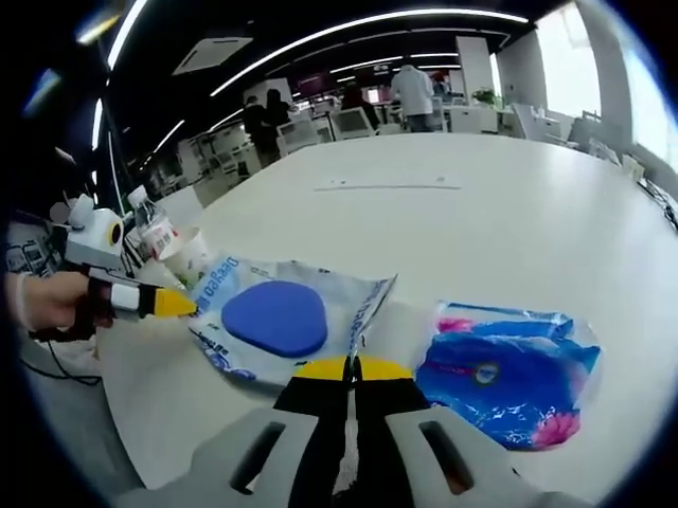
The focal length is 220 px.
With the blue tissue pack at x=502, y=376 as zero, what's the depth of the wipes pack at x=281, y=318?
8.5 cm

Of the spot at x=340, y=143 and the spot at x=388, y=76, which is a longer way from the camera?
the spot at x=388, y=76

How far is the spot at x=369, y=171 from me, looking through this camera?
48.6 cm

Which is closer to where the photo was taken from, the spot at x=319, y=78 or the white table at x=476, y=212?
the white table at x=476, y=212

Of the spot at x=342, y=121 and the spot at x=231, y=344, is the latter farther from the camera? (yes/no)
no

